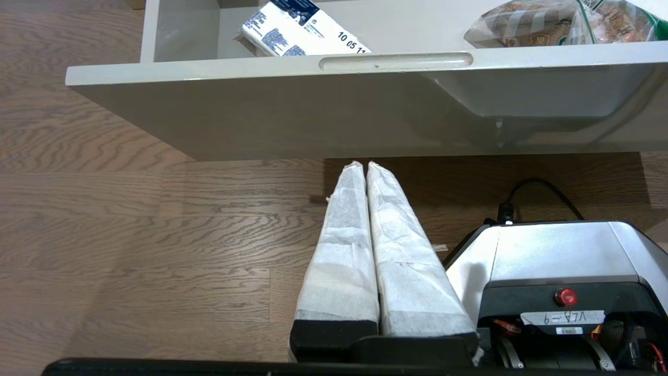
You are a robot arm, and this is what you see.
closer to camera (the surface at (248,282) vs the white packet seen at (300,31)) - The white packet seen at (300,31).
closer to camera (the surface at (197,68) vs the surface at (547,318)) - The surface at (197,68).
closer to camera (the surface at (585,115) vs the surface at (556,228)) - The surface at (585,115).
closer to camera (the surface at (427,133) vs the surface at (368,78)) - The surface at (368,78).
Euclidean the white packet seen at (300,31)–the surface at (427,133) - 23.5 centimetres.
the surface at (368,78) to the surface at (248,282) straight line - 68.3 centimetres.
Euclidean distance the surface at (547,318) to the surface at (585,115) - 36.6 centimetres.
Euclidean the surface at (556,228)–the surface at (197,68) - 59.1 centimetres.
